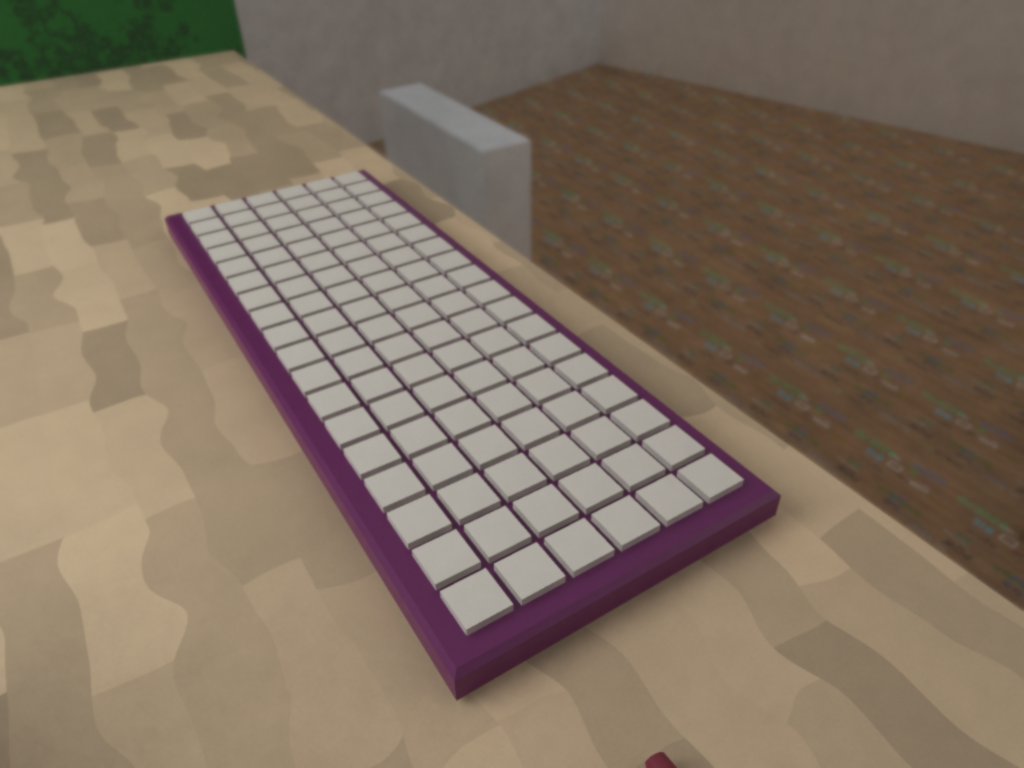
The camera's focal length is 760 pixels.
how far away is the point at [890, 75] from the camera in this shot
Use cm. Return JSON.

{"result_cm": 293.2}

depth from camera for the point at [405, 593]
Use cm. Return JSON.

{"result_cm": 23.3}

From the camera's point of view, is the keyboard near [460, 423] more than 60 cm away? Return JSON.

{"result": false}

